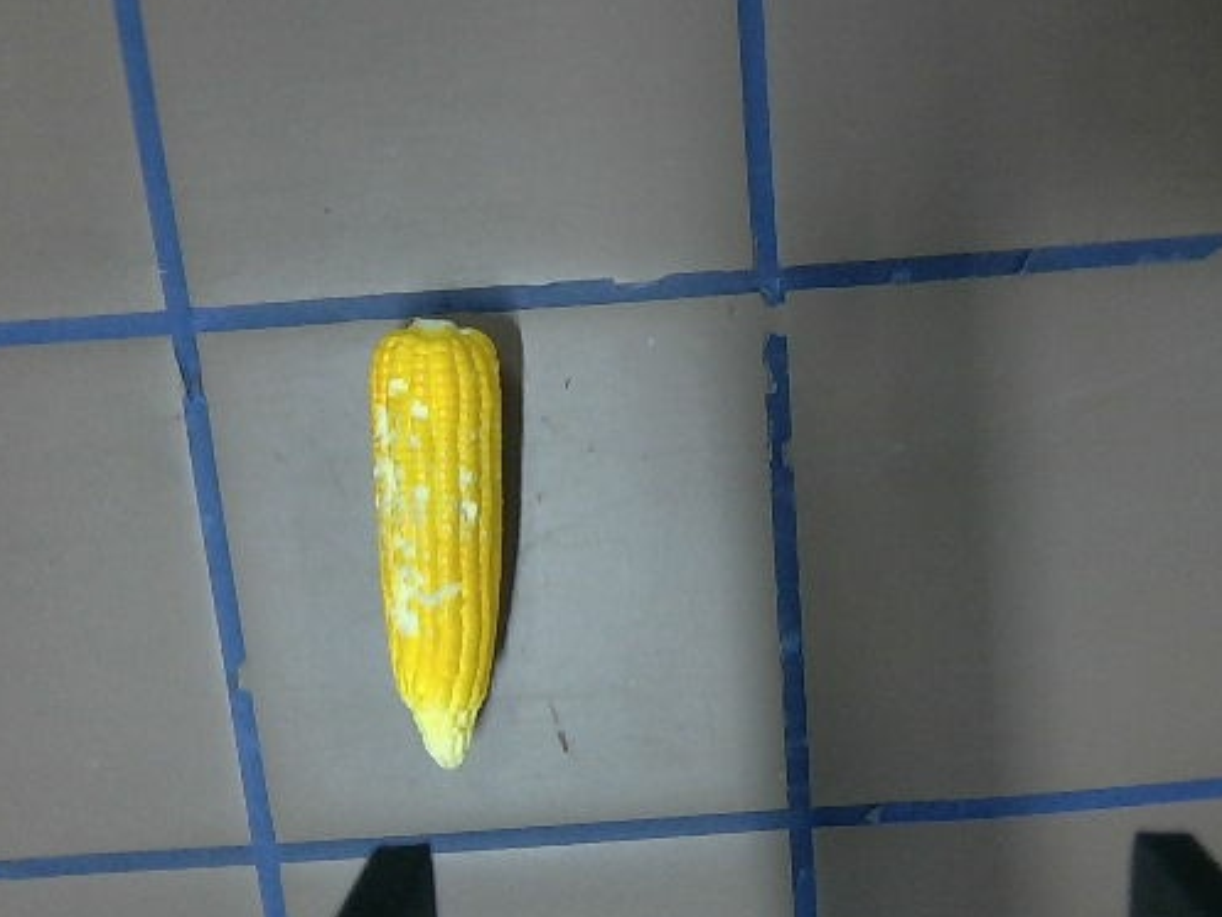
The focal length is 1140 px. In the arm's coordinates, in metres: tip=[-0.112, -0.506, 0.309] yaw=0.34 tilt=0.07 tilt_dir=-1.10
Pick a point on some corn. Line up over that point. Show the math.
Corn: pixel (436, 367)
Spot straight below the gripper: (713, 460)
Error right in the image: about -0.103 m
Error up in the image: about 0.045 m
Image right, in the arm's axes = (cos(yaw), sin(yaw)) = (cos(0.34), sin(0.34)) = (0.943, 0.333)
Image up, in the arm's axes = (-sin(yaw), cos(yaw)) = (-0.333, 0.943)
Move = error right * image right + error up * image up = -0.103 * (0.943, 0.333) + 0.045 * (-0.333, 0.943) = (-0.112, 0.008) m
Target = tip + move = (-0.112, -0.506) + (-0.112, 0.008) = (-0.224, -0.498) m
Length of the move = sqrt((-0.112)^2 + 0.008^2) = 0.112 m
Lined up before the move (within 0.02 m)? 0.112 >= 0.02, so no
